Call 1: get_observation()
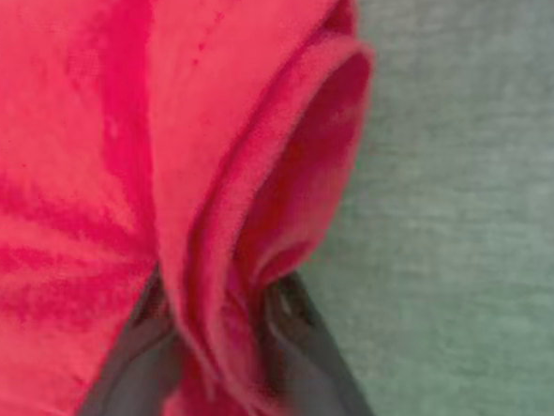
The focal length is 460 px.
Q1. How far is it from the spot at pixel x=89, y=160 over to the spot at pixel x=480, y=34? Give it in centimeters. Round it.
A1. 7 cm.

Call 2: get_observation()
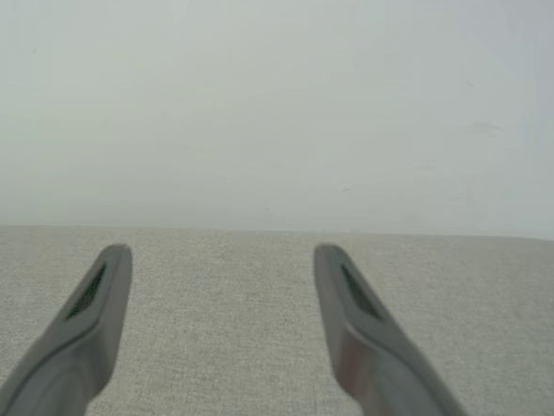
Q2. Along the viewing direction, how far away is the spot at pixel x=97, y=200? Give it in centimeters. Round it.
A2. 68 cm.

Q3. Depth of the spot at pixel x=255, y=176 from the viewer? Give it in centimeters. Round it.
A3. 65 cm.

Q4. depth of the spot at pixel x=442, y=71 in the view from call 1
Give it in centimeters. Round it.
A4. 8 cm.

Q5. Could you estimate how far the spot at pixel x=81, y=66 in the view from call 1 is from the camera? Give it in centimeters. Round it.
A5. 8 cm.

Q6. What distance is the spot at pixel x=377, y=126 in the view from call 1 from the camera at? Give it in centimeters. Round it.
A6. 8 cm.

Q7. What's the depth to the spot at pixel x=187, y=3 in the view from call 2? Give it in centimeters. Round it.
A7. 56 cm.

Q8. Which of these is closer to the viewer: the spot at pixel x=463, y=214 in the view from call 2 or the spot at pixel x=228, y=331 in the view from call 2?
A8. The spot at pixel x=228, y=331 in the view from call 2.

